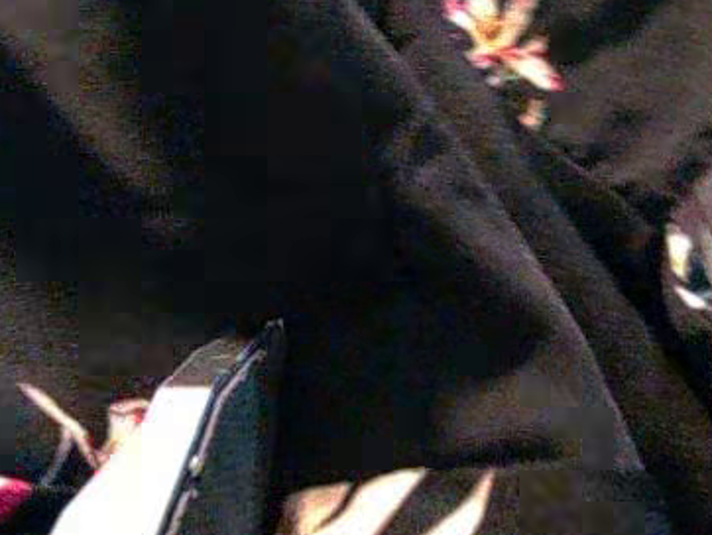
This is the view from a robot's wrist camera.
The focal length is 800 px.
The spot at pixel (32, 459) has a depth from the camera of 0.089 metres.
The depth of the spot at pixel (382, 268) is 0.114 metres.
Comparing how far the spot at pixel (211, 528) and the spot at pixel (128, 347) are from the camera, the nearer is the spot at pixel (211, 528).
